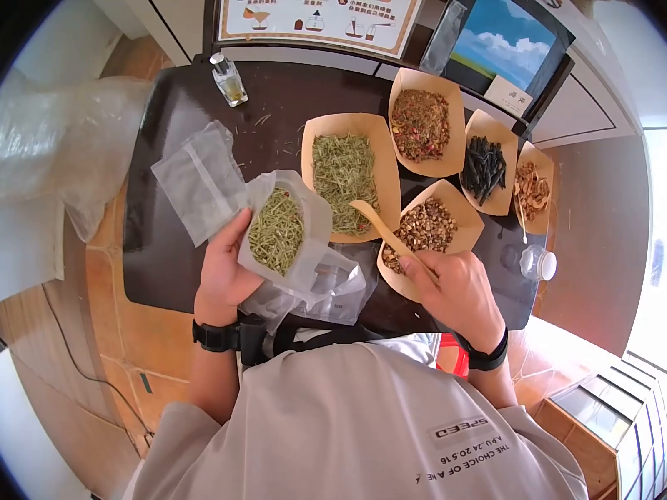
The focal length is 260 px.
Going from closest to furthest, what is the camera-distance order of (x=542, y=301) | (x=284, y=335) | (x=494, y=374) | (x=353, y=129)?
(x=494, y=374) → (x=353, y=129) → (x=284, y=335) → (x=542, y=301)

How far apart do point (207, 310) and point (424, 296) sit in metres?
0.257

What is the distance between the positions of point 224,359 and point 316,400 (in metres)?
0.163

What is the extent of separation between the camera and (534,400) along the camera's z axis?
139.1 centimetres

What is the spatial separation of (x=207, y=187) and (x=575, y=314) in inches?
74.18

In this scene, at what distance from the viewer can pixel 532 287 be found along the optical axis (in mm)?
418

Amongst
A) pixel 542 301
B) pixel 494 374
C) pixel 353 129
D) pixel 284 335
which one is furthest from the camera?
pixel 542 301

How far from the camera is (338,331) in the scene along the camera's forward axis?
0.357 metres

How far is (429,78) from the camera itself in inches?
12.40

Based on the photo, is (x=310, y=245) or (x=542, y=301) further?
(x=542, y=301)

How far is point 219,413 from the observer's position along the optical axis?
27.6 cm

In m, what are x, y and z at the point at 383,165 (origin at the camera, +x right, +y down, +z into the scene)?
(0.066, -0.116, 0.333)

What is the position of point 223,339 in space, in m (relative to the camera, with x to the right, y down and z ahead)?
(-0.143, 0.112, 0.292)

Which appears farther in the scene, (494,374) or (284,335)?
(284,335)

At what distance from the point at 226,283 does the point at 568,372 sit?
2868mm

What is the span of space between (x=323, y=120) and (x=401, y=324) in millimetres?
325

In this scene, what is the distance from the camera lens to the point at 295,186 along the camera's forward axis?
0.262 meters

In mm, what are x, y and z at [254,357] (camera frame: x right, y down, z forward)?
(-109, 145, 314)

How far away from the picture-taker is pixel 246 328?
304 millimetres

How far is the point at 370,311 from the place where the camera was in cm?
37.6

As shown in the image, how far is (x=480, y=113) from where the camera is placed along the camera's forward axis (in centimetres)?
33.4

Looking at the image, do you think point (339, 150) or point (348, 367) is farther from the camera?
point (339, 150)

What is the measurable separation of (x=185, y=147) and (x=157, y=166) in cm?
5.1
